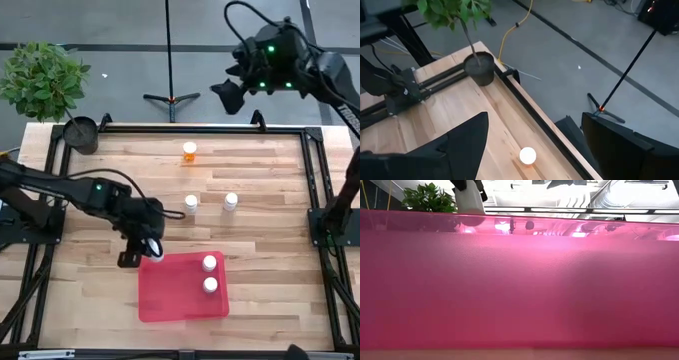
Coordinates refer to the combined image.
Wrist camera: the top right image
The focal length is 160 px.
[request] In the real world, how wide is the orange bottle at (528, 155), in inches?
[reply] 1.9 in
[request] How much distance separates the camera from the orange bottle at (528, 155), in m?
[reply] 0.440 m
